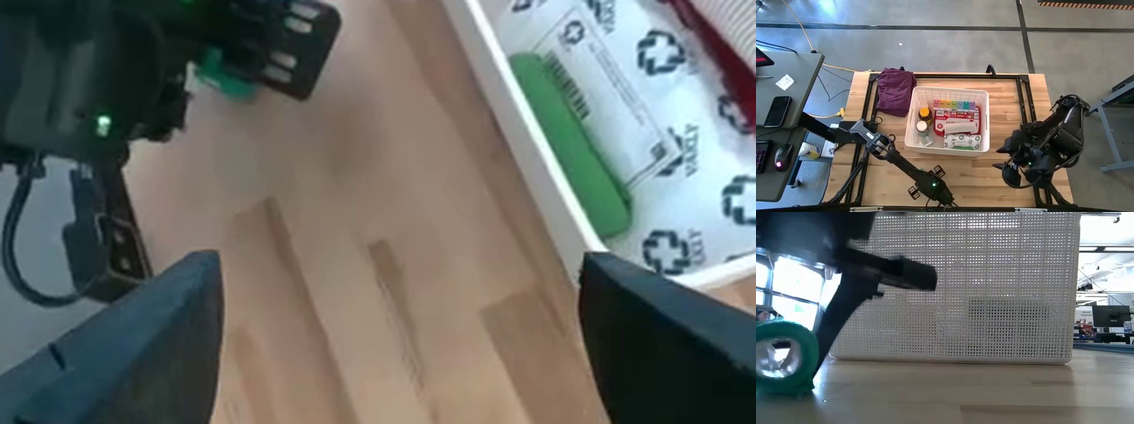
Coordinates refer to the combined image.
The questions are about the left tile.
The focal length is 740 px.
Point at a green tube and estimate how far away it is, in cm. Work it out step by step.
Position in the image: (568, 134)
Edges: (525, 52), (622, 232)
Span in the image = √((622 - 525)² + (232 - 52)²) = 204 px
Real span ≈ 10.5 cm
Depth = focal length × real span / span in the image = 740 × 10.5 / 204 = 38.1 cm
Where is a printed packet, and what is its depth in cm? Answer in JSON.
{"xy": [627, 85], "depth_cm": 35.8}
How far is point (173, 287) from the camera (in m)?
0.091
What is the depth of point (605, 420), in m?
0.391
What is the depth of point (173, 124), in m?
0.421
